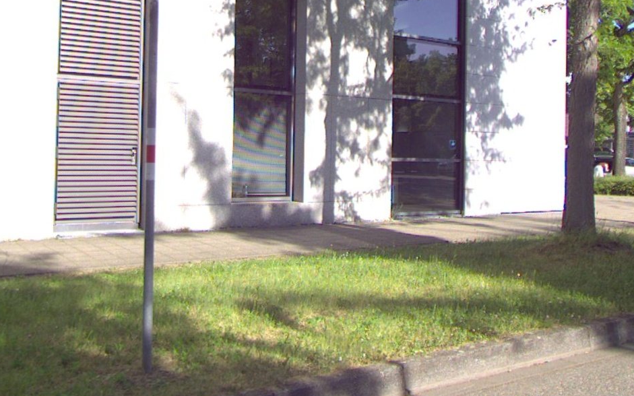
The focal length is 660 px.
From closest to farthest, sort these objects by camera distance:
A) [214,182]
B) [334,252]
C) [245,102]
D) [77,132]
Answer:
[334,252]
[77,132]
[214,182]
[245,102]

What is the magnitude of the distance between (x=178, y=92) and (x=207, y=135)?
85 centimetres

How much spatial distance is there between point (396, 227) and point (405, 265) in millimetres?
3858

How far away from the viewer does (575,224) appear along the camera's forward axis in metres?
9.00

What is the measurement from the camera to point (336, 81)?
40.7ft

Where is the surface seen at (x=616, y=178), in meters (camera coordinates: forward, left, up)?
(23.07, -9.67, 0.69)

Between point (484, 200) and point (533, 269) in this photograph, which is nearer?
point (533, 269)

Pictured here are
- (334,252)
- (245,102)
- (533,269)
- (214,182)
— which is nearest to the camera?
(533,269)

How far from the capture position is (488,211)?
1509cm

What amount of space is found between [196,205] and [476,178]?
681 cm

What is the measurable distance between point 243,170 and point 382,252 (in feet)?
85.4

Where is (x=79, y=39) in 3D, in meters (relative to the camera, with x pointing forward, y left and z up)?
(9.63, 3.63, 2.31)

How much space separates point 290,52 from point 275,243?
4.10 metres

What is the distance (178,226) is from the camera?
10608mm

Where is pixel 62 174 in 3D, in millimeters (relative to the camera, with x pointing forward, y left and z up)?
(9683, 3860, 337)

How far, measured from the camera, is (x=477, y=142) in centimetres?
1491

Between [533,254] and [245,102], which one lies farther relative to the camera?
[245,102]

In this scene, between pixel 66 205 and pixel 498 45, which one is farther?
pixel 498 45

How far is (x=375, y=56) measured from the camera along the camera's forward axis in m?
13.0

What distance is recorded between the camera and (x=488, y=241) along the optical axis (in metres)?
9.89

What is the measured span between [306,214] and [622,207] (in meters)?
8.48

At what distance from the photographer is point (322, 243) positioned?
9770 millimetres

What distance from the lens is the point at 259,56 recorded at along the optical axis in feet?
117
